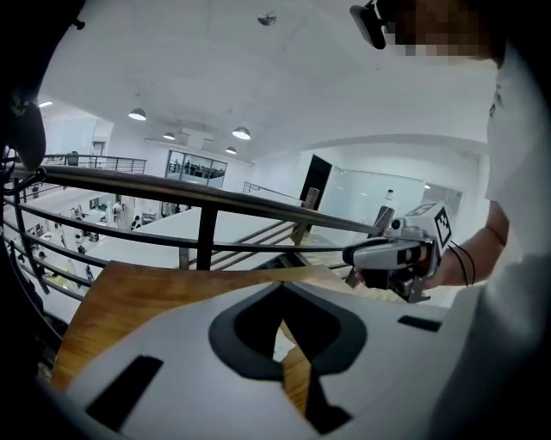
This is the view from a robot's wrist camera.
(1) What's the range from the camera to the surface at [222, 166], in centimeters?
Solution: approx. 551.6cm
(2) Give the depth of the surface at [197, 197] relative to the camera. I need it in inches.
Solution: approx. 15.7in
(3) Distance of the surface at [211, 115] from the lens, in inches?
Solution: approx. 132.4in
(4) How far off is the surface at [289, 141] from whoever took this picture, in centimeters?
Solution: approx. 301.4cm
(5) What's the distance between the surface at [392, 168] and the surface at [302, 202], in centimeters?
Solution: approx. 269.8cm
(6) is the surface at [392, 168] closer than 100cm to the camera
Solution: no
